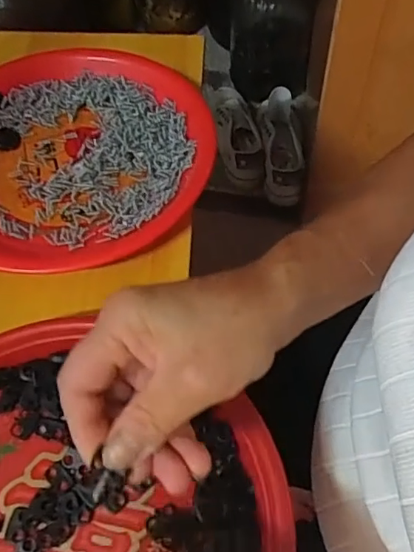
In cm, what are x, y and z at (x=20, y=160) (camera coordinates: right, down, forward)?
(-15.1, -9.5, 43.5)

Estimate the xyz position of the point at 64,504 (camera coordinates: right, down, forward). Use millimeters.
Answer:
(-78, 125, 304)

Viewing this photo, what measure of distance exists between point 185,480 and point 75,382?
0.065m

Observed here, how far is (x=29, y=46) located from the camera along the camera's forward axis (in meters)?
0.524

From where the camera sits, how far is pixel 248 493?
29.7 centimetres

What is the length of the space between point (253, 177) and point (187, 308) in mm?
767

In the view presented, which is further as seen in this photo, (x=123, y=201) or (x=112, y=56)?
(x=112, y=56)

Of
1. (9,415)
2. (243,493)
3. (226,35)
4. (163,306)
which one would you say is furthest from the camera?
(226,35)

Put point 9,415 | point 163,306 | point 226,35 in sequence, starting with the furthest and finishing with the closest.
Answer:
point 226,35 > point 9,415 > point 163,306

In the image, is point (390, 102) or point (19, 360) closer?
point (19, 360)

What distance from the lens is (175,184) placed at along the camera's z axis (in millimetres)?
412

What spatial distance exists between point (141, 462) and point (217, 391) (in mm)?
47

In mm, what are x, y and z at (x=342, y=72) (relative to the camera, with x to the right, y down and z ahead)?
(184, -275, 690)

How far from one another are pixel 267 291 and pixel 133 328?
6.1cm

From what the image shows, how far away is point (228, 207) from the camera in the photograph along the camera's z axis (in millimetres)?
971

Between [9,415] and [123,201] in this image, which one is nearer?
[9,415]

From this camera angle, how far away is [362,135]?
2.607 feet

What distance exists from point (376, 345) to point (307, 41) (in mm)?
909

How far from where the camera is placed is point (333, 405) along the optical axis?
14.09 inches

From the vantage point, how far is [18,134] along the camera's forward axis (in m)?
0.447

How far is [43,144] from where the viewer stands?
443mm

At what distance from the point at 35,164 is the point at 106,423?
264mm

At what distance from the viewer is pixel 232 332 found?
22.5 cm
